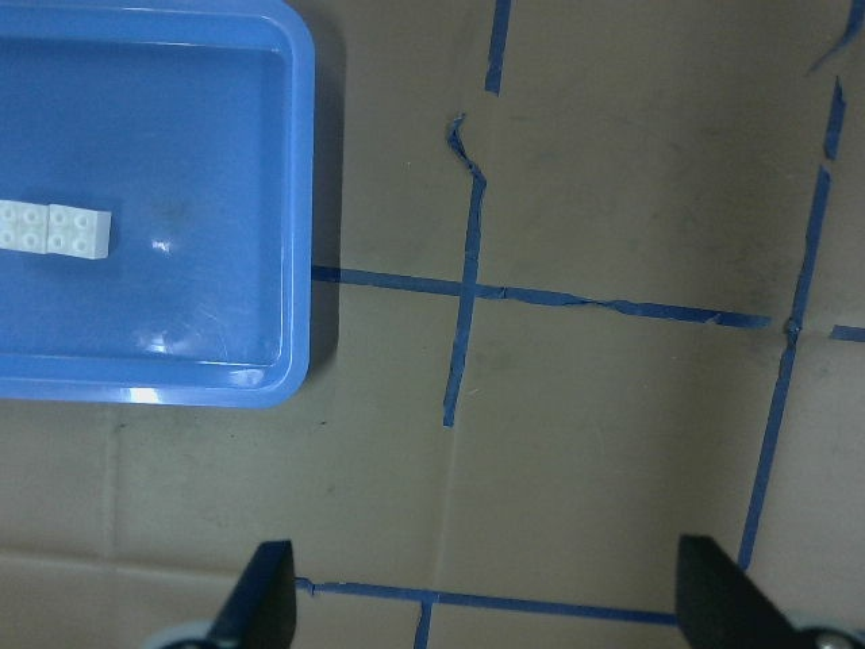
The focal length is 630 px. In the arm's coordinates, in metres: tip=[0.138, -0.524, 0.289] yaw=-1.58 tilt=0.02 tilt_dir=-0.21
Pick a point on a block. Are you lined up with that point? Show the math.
Block: at (79, 233)
Going straight down, the gripper lands at: (451, 367)
Offset right in the picture ≈ -0.247 m
Offset up in the picture ≈ 0.100 m
Picture right, in the arm's axes = (cos(yaw), sin(yaw)) = (cos(-1.58), sin(-1.58)) = (-0.009, -1.000)
Picture up, in the arm's axes = (-sin(yaw), cos(yaw)) = (1.000, -0.009)
Move = offset right * picture right + offset up * picture up = -0.247 * (-0.009, -1.000) + 0.100 * (1.000, -0.009) = (0.102, 0.246) m
Target = tip + move = (0.138, -0.524) + (0.102, 0.246) = (0.240, -0.278) m
Distance to move = sqrt(0.102^2 + 0.246^2) = 0.266 m
Lined up (within 0.02 m)? 0.266 >= 0.02, so no
